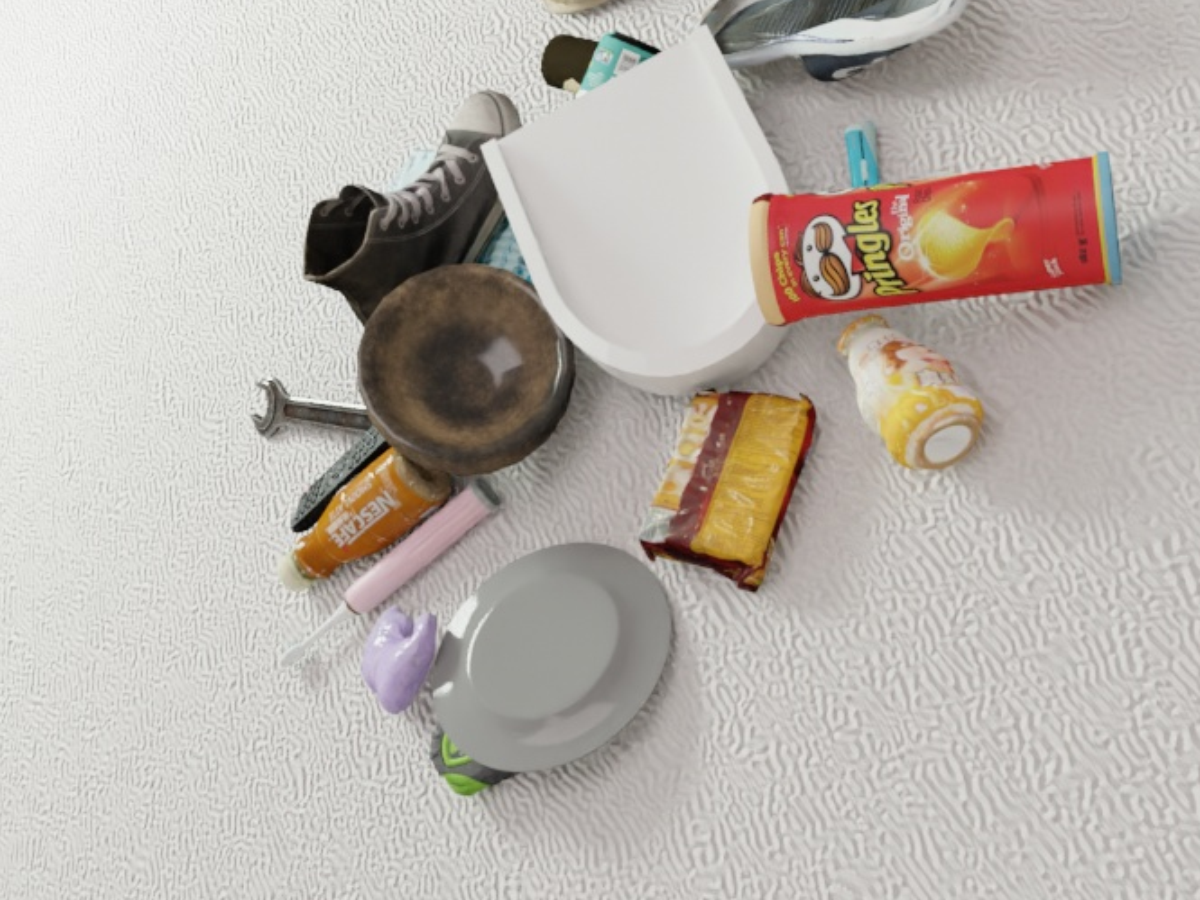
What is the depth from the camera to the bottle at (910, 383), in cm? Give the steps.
Edge pixels: (850, 322), (961, 457)
Actual size across the view: about 11.0 cm
Size in pixels = sqrt((961 - 850)^2 + (457 - 322)^2) = 175 px
Focal length: about 1660 px
Depth = focal length * actual size / size in pixels = 1660 * 11.0 / 175 = 104.3 cm
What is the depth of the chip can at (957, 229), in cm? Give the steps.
Edge pixels: (748, 260), (1115, 215)
Actual size across the view: about 22.9 cm
Size in pixels = sqrt((1115 - 748)^2 + (260 - 215)^2) = 370 px
Depth = focal length * actual size / size in pixels = 1660 * 22.9 / 370 = 102.7 cm
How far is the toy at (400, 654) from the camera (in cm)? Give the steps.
Edge pixels: (425, 613), (385, 712)
Actual size across the view: about 7.8 cm
Size in pixels = sqrt((425 - 385)^2 + (712 - 613)^2) = 107 px
Depth = focal length * actual size / size in pixels = 1660 * 7.8 / 107 = 121.0 cm
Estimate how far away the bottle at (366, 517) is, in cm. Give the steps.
Edge pixels: (288, 586), (423, 470)
Actual size across the view: about 13.9 cm
Size in pixels = sqrt((423 - 288)^2 + (586 - 470)^2) = 178 px
Depth = focal length * actual size / size in pixels = 1660 * 13.9 / 178 = 129.6 cm
